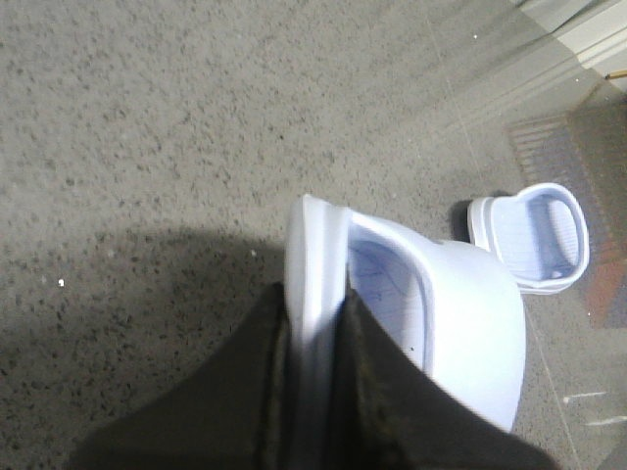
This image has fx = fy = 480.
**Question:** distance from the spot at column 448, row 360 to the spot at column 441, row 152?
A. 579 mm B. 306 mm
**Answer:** B

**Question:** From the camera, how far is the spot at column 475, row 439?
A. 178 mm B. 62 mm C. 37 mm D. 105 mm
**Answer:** B

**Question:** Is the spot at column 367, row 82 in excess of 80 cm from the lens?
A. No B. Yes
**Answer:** A

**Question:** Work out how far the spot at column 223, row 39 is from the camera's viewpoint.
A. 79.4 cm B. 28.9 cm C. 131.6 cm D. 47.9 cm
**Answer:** B

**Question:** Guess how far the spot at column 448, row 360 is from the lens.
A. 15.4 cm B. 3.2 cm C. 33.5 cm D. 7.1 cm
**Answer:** A

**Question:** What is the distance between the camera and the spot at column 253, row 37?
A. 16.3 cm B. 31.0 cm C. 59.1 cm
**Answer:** B

